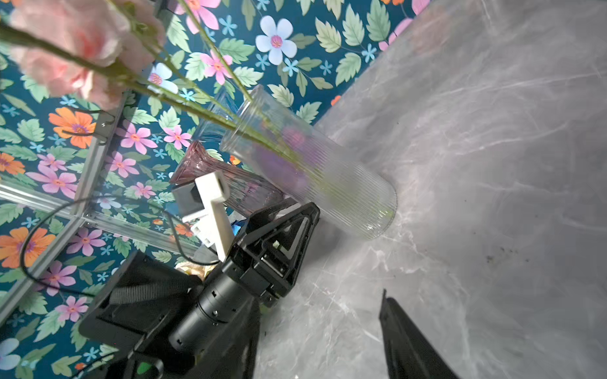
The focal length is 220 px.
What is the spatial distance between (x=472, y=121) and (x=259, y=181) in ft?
1.28

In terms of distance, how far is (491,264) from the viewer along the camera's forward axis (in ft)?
0.56

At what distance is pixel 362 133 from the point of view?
38.4cm

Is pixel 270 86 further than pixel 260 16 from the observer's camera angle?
Yes

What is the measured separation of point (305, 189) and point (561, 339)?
0.691 ft

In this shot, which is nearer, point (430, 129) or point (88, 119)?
point (430, 129)

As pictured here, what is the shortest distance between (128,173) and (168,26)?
45.7 cm

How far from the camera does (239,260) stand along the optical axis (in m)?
0.21

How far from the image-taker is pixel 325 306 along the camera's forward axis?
0.948 feet

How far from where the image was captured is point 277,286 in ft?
0.70

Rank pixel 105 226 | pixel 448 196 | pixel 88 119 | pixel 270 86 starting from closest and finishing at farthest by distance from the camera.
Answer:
1. pixel 448 196
2. pixel 270 86
3. pixel 88 119
4. pixel 105 226

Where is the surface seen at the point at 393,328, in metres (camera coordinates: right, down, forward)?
(0.032, 0.046, 0.077)

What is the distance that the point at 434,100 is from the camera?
0.29 meters

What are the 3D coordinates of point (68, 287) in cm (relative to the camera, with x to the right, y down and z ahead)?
(-71.1, 27.8, 72.9)

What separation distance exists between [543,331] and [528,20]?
0.30 metres

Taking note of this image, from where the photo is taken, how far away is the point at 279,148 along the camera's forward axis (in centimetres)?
21.6

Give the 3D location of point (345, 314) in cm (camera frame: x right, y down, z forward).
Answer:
(5.1, 13.9, 26.0)

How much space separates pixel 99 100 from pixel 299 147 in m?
0.15

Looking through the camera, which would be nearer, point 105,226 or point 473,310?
point 473,310

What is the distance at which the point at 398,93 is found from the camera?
0.35 m

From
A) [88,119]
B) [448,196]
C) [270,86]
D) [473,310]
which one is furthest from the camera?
[88,119]

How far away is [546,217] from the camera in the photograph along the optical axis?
6.08 inches

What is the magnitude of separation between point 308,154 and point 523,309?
20.3 cm
